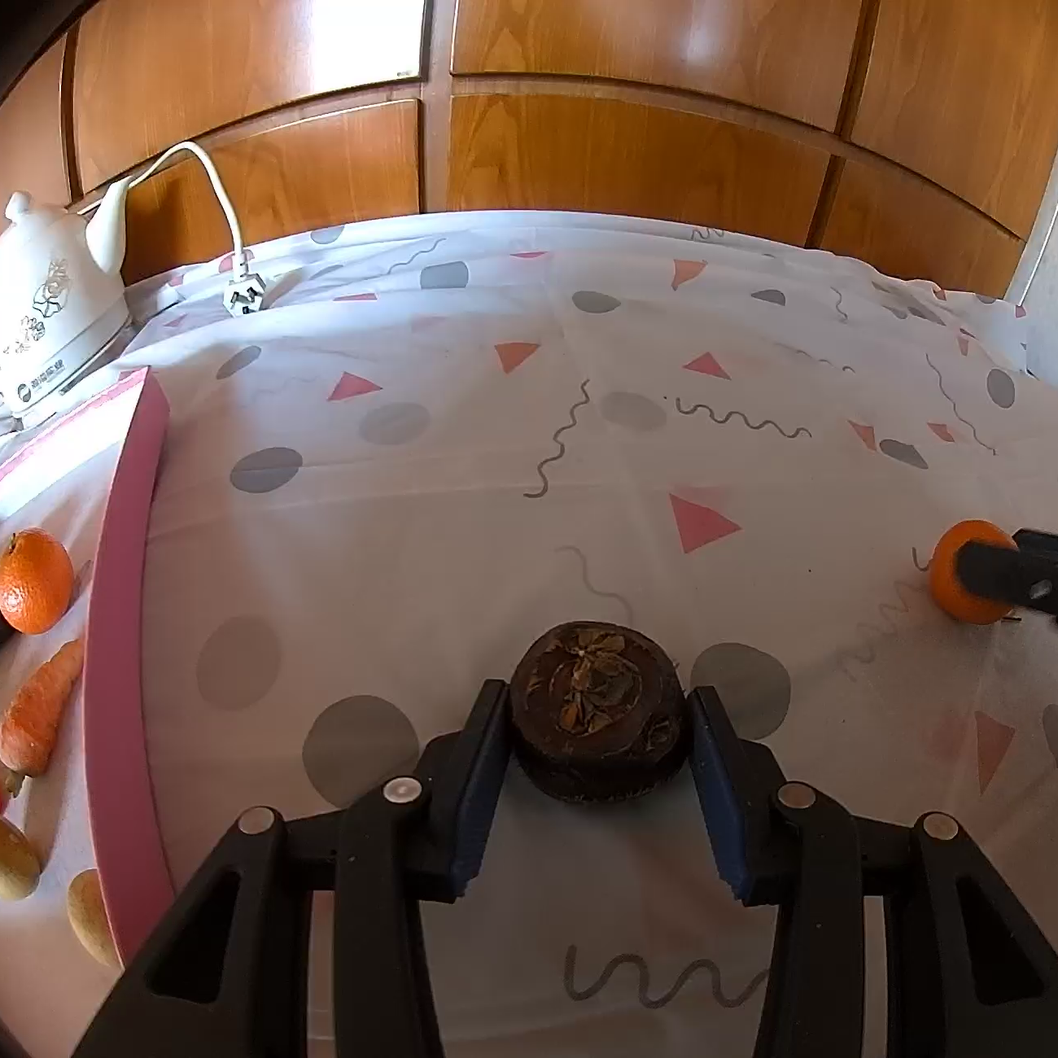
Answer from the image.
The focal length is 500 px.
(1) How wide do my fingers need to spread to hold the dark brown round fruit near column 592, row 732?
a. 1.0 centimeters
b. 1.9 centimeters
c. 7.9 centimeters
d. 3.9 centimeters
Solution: d
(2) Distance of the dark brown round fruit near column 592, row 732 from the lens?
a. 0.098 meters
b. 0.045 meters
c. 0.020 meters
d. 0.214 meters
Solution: a
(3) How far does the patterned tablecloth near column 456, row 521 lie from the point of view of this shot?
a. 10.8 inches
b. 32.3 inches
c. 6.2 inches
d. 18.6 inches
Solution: c
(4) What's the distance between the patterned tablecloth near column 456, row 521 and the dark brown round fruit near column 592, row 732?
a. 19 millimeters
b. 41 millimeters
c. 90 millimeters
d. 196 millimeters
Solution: c
